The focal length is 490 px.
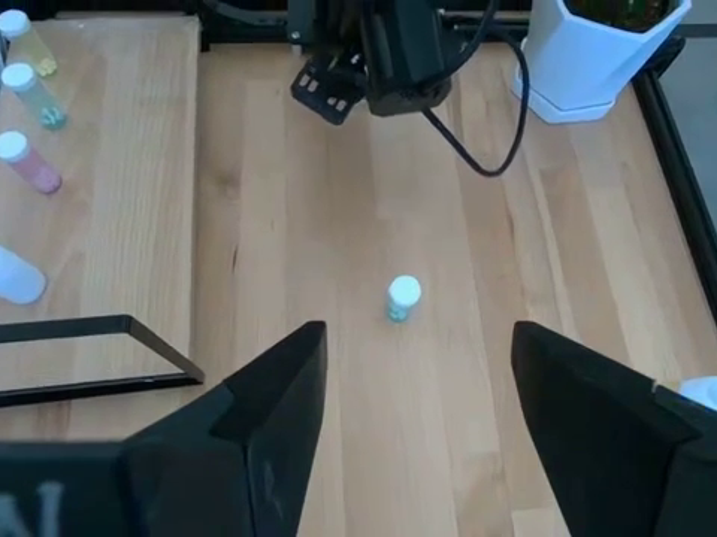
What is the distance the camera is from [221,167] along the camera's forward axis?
0.526 metres

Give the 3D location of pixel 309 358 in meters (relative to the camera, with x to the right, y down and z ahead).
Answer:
(-0.009, 0.016, 0.088)

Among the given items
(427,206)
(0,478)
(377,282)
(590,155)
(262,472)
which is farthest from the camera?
(590,155)

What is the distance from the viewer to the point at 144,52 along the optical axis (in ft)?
1.725

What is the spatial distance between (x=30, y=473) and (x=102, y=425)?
452 millimetres

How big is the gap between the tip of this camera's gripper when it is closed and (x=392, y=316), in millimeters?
354

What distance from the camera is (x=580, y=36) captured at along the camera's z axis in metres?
0.458

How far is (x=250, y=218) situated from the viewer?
0.504m

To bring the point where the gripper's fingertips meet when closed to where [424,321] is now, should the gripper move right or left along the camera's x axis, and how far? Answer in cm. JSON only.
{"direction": "right", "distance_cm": 5.2}

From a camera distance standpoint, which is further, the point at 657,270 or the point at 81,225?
the point at 657,270

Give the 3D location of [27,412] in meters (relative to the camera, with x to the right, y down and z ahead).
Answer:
(-0.289, 0.126, 0.423)

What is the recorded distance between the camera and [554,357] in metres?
0.085

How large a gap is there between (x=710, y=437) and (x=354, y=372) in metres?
0.401

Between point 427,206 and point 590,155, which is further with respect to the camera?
point 590,155

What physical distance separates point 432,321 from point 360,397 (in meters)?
0.101

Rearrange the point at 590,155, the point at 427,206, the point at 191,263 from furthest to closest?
the point at 590,155 → the point at 427,206 → the point at 191,263

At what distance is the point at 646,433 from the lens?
0.062m

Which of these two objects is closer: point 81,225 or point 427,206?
point 81,225

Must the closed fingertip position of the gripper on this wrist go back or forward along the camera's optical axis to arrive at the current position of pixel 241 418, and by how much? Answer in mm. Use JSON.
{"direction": "back", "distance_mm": 44}

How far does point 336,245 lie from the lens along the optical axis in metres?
0.497

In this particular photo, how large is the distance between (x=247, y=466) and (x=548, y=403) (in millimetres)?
55

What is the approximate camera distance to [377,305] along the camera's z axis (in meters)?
0.475

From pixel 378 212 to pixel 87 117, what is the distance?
312 mm

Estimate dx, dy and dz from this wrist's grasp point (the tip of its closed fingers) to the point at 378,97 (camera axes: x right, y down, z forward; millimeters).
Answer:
(1, -139, 230)

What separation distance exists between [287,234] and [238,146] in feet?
0.405

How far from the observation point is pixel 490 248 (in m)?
0.503

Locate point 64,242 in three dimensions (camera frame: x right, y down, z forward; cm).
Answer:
(-26.4, -2.4, 43.6)
